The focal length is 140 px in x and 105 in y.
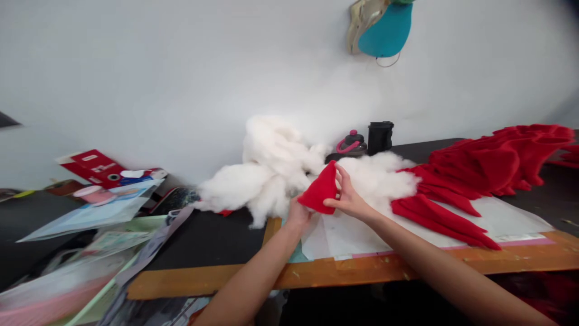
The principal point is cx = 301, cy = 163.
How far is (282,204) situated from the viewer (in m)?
0.400

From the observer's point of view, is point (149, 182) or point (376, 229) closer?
point (376, 229)

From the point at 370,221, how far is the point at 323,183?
0.130 m

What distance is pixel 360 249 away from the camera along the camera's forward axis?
0.307m

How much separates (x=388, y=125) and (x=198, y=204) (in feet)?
2.486

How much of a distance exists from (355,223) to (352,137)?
0.455 m

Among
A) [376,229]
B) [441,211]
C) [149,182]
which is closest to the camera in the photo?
[376,229]

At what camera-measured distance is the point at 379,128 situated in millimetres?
544

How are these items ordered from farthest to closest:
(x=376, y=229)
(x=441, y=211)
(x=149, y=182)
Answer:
(x=149, y=182), (x=441, y=211), (x=376, y=229)

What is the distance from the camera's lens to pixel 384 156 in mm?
490

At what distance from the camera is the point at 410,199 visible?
0.348 meters

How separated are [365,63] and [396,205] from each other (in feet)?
1.998

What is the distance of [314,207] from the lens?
11.98 inches

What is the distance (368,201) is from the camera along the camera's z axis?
1.167 ft

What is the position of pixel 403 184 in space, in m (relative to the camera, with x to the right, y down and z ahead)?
(0.273, 0.074, 0.383)

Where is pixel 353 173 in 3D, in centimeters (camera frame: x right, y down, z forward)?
(13.3, 3.5, 36.9)

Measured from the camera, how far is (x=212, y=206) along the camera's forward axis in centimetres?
43.4

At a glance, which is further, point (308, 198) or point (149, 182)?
point (149, 182)

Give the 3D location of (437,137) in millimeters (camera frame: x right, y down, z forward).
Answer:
(627, -159, 663)

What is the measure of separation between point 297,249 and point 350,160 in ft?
1.036

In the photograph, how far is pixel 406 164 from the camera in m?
0.530

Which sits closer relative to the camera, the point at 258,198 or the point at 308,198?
the point at 308,198

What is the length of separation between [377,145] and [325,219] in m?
0.444
